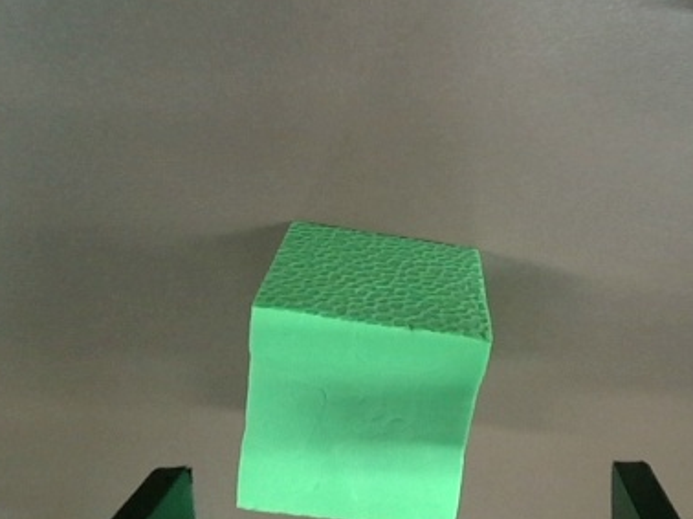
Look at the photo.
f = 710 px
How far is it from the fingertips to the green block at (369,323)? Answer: About 0.036 m.
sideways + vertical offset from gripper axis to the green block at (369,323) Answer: 0.009 m left, then 0.033 m up.
